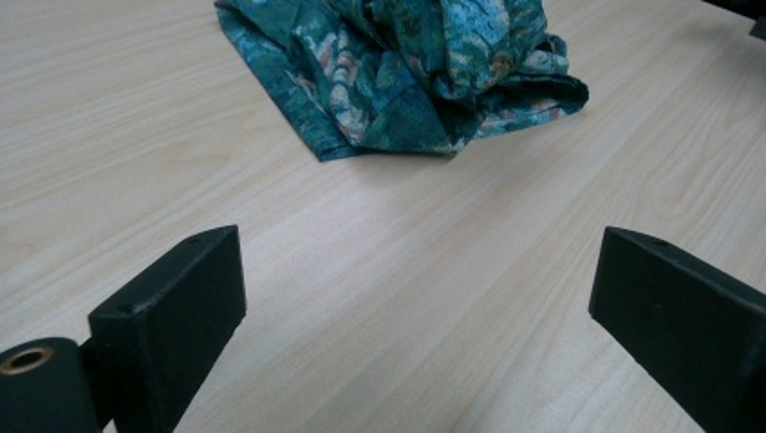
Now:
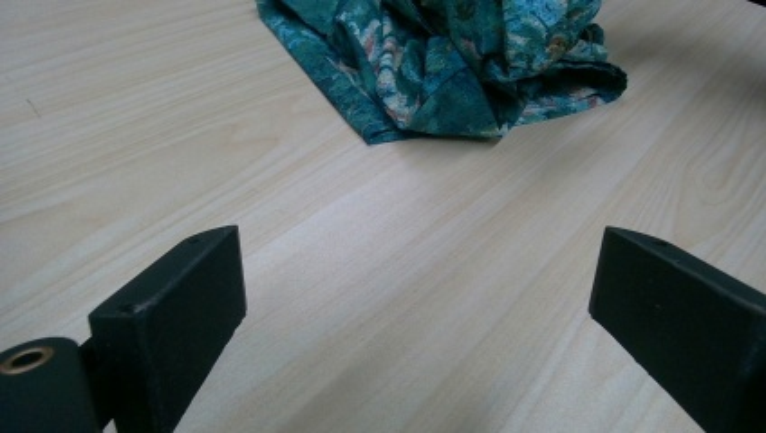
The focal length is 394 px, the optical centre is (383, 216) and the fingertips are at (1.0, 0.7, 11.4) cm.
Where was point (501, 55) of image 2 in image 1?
[446, 72]
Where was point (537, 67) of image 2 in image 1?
[481, 85]
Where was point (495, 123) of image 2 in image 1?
[448, 139]
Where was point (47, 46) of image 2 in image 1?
out of view
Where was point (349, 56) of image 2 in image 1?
[307, 70]
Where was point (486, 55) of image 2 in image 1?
[432, 72]
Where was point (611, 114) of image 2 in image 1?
[572, 127]
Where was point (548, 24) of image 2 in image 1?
[490, 42]
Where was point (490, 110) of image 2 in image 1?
[441, 127]
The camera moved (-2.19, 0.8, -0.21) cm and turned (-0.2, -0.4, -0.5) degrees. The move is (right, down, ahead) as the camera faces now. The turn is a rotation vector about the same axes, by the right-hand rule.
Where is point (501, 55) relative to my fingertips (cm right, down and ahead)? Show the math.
Same point in image 1: (446, 72)
Lens distortion: small
Without the rotation = (446, 72) rotated by (0.2, 0.4, 0.5) degrees = (450, 71)
Shift in x = 450 − 501 = -51 px
Pixels from centre = 450 − 383 = 67 px
Depth = (focal length × move right − pixels from centre × move ahead) ÷ shift = (394 × (-2.19) − 67 × (-0.21)) ÷ (-51) = (-862.86 − (-14.07)) ÷ (-51) = -848.79 ÷ (-51) = 16.6 cm
Right of the camera = (x − centre x) × depth ÷ focal length = (501 − 383) × 16.6 ÷ 394 = 5.0 cm
Down from the camera = (y − centre y) × depth ÷ focal length = (55 − 216) × 16.6 ÷ 394 = -6.8 cm
From the fingertips = (right, down, depth) − fingertips = (5.0, -6.8, 16.6) − (1.0, 0.7, 11.4) = (4.0, -7.5, 5.2) cm
Between the fingers? no
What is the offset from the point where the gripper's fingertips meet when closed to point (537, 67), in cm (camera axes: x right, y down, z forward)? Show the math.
Same point in image 1: (481, 85)
Lens distortion: small
Without the rotation = (481, 85) rotated by (0.2, 0.4, 0.5) degrees = (485, 84)
Shift in x = 485 − 537 = -52 px
Pixels from centre = 485 − 383 = 102 px
Depth = (focal length × move right − pixels from centre × move ahead) ÷ shift = (394 × (-2.19) − 102 × (-0.21)) ÷ (-52) = (-862.86 − (-21.42)) ÷ (-52) = -841.44 ÷ (-52) = 16.2 cm
Right of the camera = (x − centre x) × depth ÷ focal length = (537 − 383) × 16.2 ÷ 394 = 6.3 cm
Down from the camera = (y − centre y) × depth ÷ focal length = (67 − 216) × 16.2 ÷ 394 = -6.1 cm
From the fingertips = (right, down, depth) − fingertips = (6.3, -6.1, 16.2) − (1.0, 0.7, 11.4) = (5.3, -6.8, 4.8) cm
Between the fingers? no
